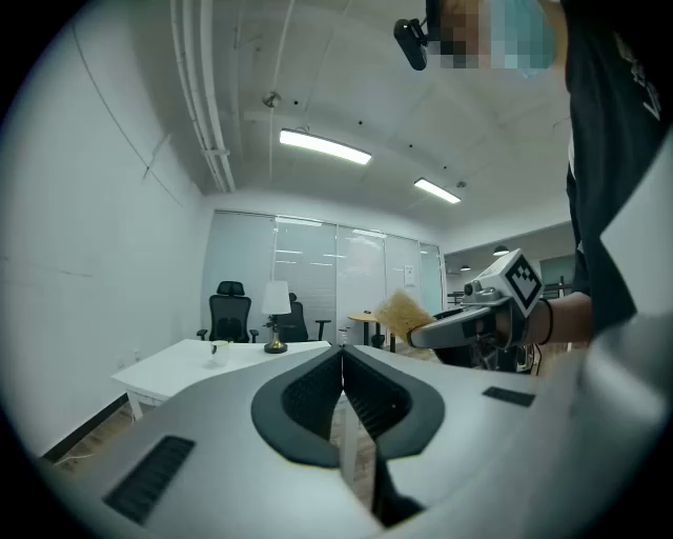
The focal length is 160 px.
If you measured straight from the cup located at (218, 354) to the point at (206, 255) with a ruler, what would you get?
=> 235 centimeters
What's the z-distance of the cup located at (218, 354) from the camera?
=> 51 centimeters
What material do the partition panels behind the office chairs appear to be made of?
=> Glass
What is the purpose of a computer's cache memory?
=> Cache memory stores frequently used data close to the processor so that it can be accessed more quickly.
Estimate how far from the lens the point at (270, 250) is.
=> 251 centimeters
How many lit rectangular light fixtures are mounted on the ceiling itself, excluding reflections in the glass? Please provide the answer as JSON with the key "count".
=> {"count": 2}
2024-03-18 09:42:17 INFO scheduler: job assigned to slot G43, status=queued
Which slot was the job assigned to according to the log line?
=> The job was assigned to slot G43.
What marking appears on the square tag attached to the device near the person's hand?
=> A black-and-white blocky marker pattern
